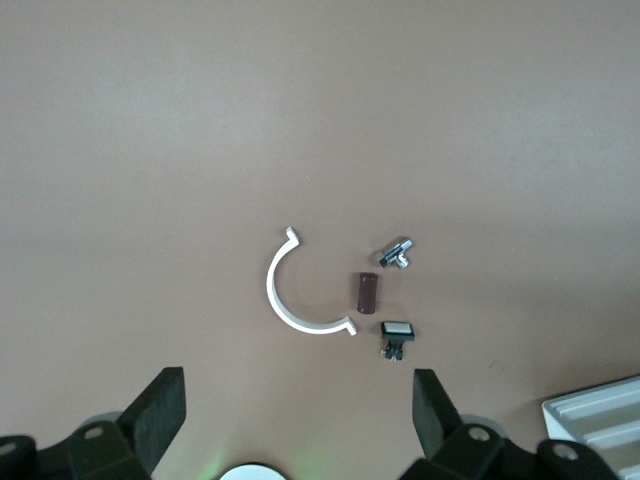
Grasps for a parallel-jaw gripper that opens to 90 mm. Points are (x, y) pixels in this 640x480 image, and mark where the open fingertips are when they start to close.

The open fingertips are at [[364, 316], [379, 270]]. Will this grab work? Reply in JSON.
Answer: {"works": true}

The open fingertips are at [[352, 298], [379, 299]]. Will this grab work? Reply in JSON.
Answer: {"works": true}

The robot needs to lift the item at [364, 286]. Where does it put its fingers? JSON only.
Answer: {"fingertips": [[352, 291], [380, 293]]}

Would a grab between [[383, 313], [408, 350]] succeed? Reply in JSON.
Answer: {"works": false, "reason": "slips"}

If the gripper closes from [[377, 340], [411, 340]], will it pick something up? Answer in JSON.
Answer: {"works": true}

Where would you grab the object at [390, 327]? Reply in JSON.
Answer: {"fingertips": [[371, 331], [420, 333]]}

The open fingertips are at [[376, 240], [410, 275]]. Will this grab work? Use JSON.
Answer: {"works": true}

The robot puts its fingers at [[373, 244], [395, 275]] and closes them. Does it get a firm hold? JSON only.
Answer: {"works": true}

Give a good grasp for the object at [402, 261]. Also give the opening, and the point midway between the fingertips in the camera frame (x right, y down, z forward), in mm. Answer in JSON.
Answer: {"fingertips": [[386, 241], [407, 269]], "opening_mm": 56, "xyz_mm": [116, 18, 610]}

